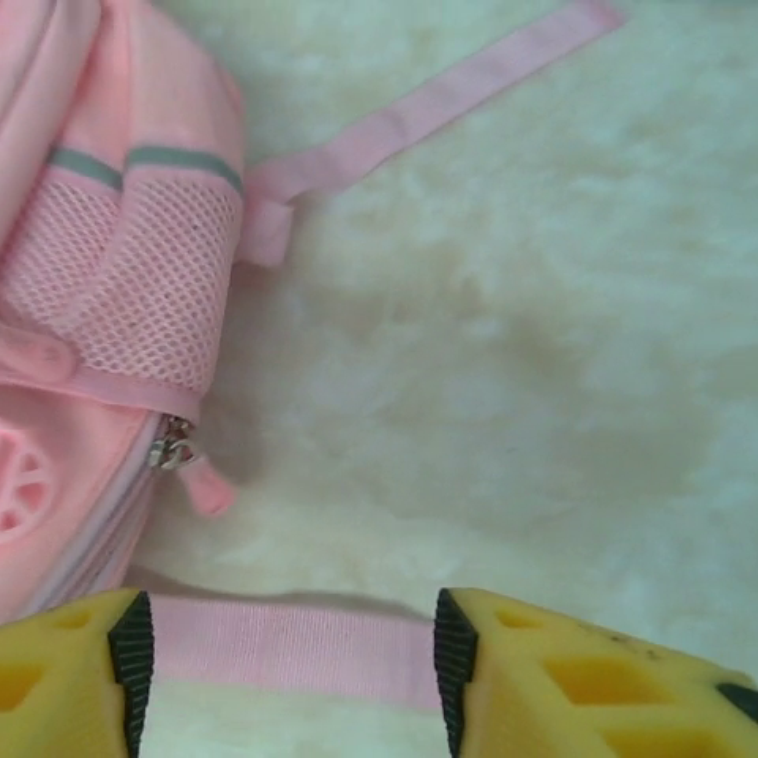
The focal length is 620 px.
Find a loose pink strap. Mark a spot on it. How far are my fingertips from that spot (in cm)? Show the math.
Where the fingertips would meet: pixel (295, 620), depth ~ 9.3 cm
Loose pink strap: pixel (291, 649), depth ~ 21.2 cm
Ahead = object depth - fingertip depth = 21.2 - 9.3 = 11.9 cm
Right of the fingertips ~ 0.0 cm
Down from the fingertips ~ 5.5 cm
Straight-line distance = sqrt(ahead**2 + right**2 + down**2) = sqrt(11.9**2 + 0.0**2 + 5.5**2) = 13.1 cm
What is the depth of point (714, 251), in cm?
26.8
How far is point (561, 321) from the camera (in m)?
0.26
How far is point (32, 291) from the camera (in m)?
0.17
